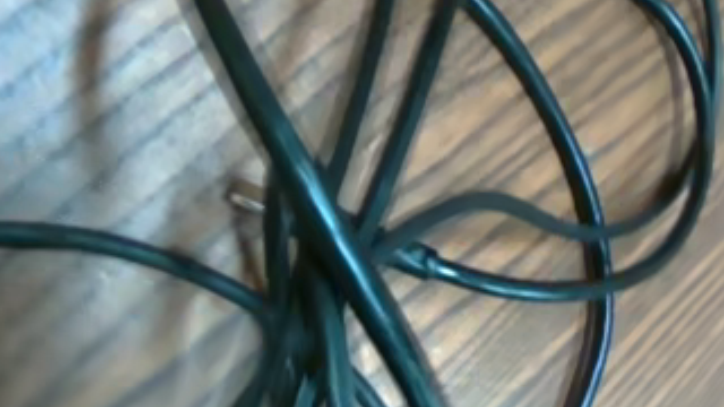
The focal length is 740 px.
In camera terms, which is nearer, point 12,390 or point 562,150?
point 12,390

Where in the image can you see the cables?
(340, 261)

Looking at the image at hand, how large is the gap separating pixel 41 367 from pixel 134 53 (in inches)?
2.39

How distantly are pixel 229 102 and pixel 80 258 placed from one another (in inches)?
1.65

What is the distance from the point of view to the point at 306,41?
160mm

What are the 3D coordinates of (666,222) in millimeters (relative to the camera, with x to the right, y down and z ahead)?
(89, 6, 209)

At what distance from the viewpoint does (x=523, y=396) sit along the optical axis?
18.4cm

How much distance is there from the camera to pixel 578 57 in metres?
0.20

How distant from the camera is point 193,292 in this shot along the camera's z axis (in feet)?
0.49

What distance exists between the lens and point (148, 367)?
0.472ft

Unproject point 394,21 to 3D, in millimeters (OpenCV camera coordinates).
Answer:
(8, -42, 170)

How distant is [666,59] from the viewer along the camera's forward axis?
0.689 feet

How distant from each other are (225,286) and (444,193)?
0.06 meters

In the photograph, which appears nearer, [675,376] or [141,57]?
[141,57]

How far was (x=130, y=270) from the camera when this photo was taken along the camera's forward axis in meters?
0.14

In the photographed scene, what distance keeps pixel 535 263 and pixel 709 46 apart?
0.307 feet

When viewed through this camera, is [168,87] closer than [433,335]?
Yes

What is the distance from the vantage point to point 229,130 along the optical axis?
152mm
